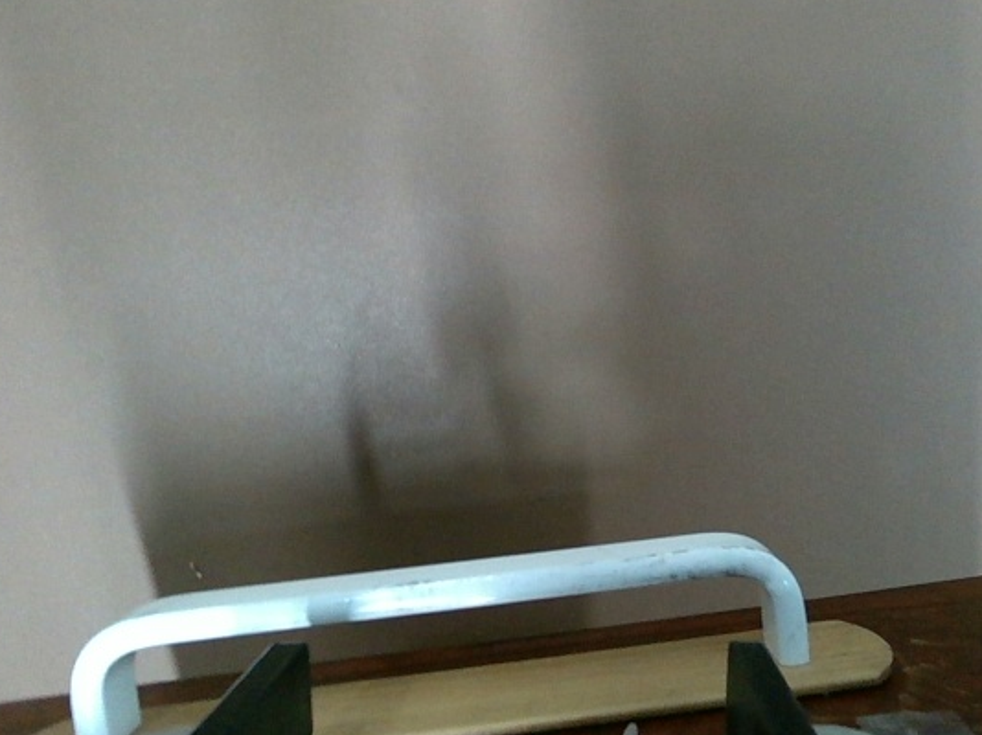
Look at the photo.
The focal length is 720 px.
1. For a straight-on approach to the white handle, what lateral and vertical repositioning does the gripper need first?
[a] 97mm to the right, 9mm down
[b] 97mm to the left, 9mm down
[b]
